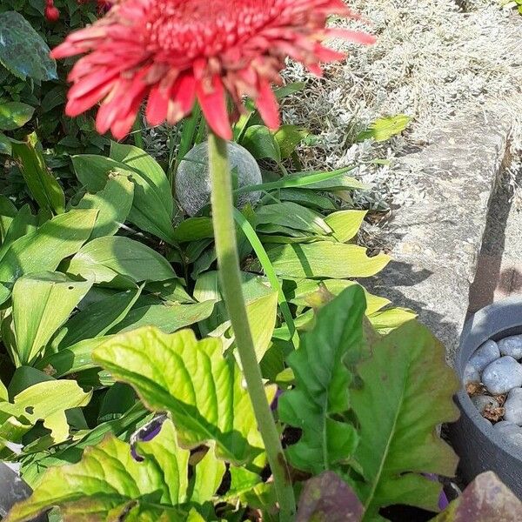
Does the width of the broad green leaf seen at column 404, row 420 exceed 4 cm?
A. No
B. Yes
B
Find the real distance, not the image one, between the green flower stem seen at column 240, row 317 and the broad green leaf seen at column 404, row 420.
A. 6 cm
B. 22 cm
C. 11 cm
B
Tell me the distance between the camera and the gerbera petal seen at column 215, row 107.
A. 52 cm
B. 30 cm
A
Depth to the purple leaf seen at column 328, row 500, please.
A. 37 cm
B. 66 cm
B
